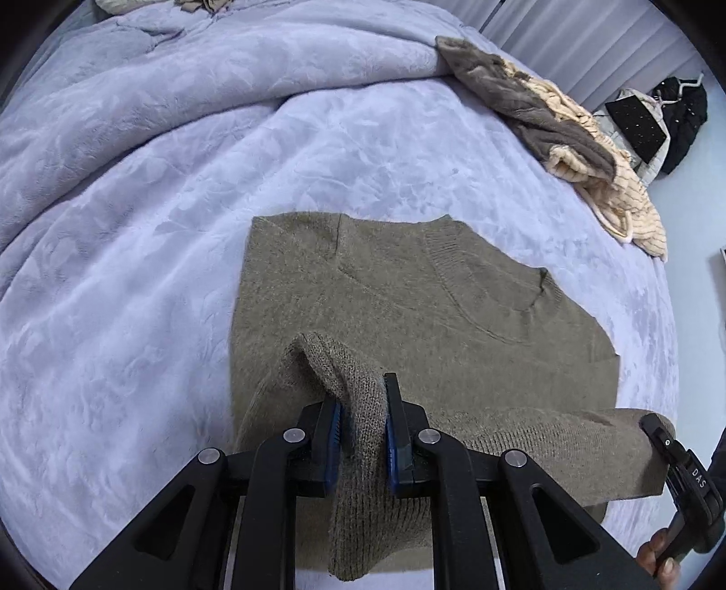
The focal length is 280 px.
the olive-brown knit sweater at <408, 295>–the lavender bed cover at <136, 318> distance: 20.5 cm
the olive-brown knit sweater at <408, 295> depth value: 21.2 cm
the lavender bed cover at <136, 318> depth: 15.0 cm
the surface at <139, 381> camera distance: 14.0 cm
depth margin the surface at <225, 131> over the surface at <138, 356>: 7.0 cm
